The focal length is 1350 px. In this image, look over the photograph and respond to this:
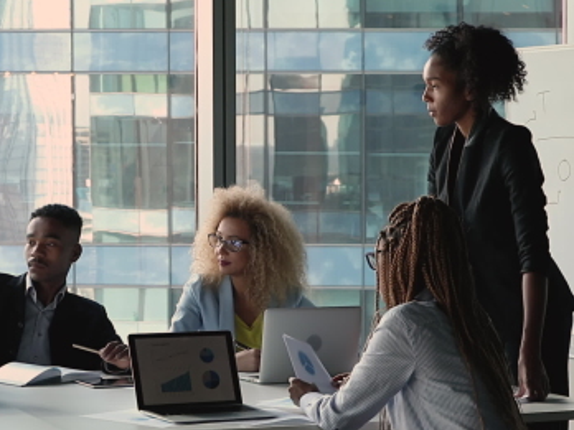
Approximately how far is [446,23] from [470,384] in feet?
9.17

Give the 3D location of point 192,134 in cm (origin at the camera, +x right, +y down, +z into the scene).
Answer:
(-37, -32, 526)

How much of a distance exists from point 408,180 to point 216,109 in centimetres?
87

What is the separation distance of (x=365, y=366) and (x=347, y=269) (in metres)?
2.35

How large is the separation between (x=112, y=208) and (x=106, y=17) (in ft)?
2.38

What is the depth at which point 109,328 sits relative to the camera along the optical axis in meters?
4.34

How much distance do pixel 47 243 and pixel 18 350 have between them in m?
0.36

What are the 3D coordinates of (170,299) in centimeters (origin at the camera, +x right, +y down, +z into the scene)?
(-45, 32, 517)

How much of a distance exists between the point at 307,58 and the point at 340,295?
0.95 metres

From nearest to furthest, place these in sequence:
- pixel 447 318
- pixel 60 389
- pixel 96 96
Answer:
pixel 447 318, pixel 60 389, pixel 96 96

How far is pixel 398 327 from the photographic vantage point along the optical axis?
304cm

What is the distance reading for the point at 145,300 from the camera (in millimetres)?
5159

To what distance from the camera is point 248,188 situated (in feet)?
15.5

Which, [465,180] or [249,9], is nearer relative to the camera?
[465,180]

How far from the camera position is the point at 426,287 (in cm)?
311

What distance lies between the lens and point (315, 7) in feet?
17.5

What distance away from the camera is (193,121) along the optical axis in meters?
5.26

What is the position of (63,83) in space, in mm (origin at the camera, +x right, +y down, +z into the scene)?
(-843, -500, 5050)

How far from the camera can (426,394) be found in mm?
3044

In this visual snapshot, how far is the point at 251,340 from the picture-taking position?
14.0 ft

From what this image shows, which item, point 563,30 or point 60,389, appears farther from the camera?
point 563,30

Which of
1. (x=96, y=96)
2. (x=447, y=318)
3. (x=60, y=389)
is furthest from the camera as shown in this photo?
(x=96, y=96)

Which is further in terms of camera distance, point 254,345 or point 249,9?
point 249,9
